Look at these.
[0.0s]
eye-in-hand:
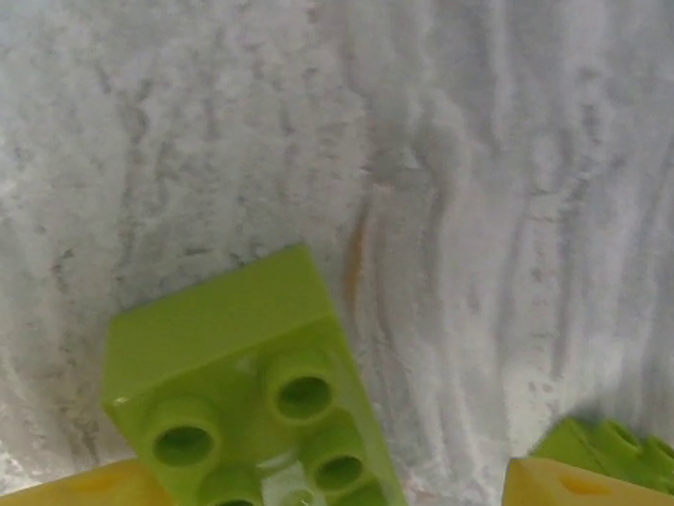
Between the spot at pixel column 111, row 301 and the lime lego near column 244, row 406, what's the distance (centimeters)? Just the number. 2.8
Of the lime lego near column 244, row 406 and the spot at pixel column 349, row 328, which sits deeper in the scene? spot at pixel column 349, row 328
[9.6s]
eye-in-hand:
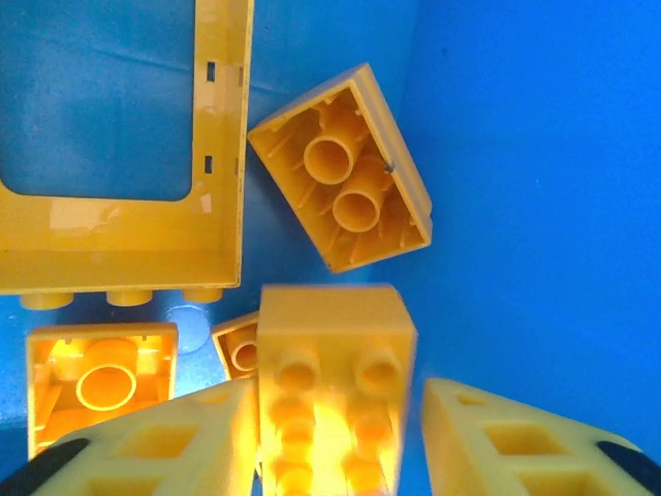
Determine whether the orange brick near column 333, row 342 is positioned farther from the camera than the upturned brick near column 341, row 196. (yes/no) no
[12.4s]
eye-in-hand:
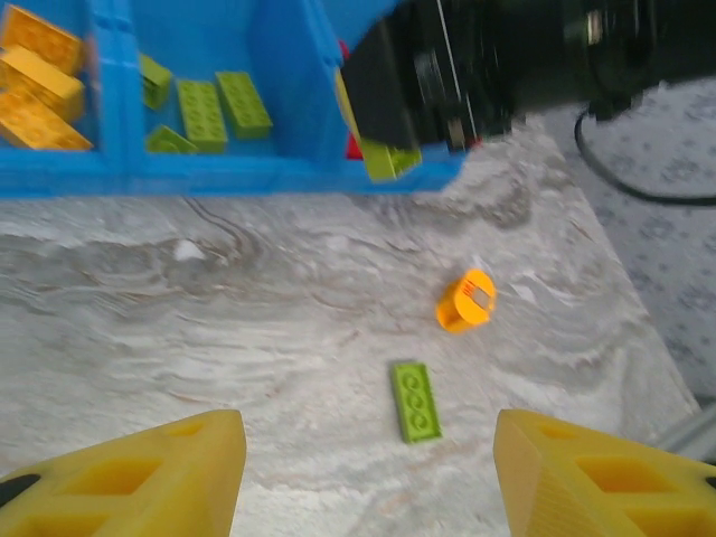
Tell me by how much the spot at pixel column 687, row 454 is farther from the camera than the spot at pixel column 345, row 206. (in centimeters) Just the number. 7.9
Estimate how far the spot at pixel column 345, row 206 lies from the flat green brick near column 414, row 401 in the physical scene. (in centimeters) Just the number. 19.5
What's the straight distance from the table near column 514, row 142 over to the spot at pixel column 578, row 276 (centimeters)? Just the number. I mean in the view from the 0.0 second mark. 3.2
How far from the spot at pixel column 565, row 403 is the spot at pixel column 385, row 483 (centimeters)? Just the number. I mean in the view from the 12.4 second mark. 23.4
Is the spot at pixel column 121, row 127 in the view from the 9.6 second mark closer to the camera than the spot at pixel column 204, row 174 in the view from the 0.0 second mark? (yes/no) no
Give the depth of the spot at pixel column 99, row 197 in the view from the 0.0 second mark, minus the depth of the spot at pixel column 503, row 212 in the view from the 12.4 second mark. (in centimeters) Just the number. -47.6
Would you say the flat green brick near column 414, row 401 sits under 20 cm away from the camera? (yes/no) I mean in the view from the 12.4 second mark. no
